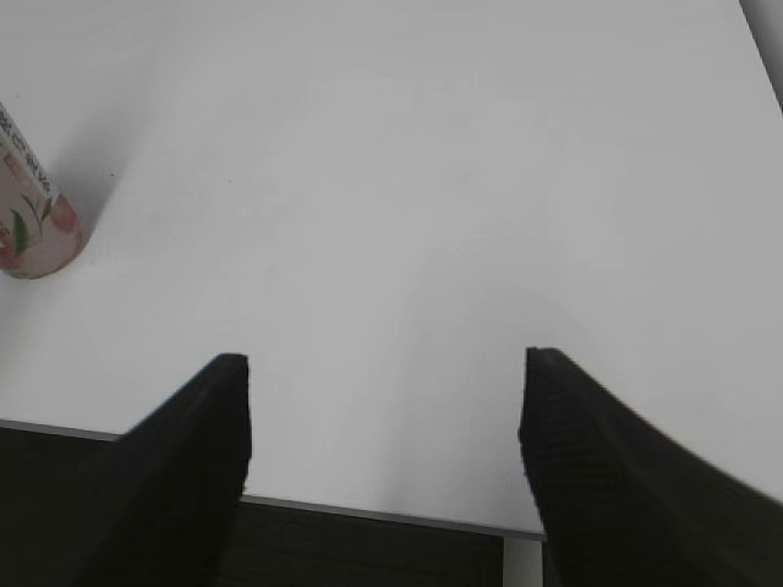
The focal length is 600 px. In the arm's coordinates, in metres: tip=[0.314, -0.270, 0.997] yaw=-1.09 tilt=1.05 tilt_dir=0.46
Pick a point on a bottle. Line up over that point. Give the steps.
Bottle: pixel (42, 237)
Where the gripper would land: (367, 584)
Offset right in the image ≈ -0.216 m
Offset up in the image ≈ 0.207 m
Image right, in the arm's axes = (cos(yaw), sin(yaw)) = (cos(-1.09), sin(-1.09)) = (0.462, -0.887)
Image up, in the arm's axes = (-sin(yaw), cos(yaw)) = (0.887, 0.462)
Move = offset right · image right + offset up · image up = -0.216 · (0.462, -0.887) + 0.207 · (0.887, 0.462) = (0.084, 0.287) m
Goal = tip + move = (0.314, -0.270) + (0.084, 0.287) = (0.398, 0.017) m
Length of the move = √(0.084² + 0.287²) = 0.299 m
Lined up to begin with (within 0.02 m)? 0.299 ≥ 0.02, so no
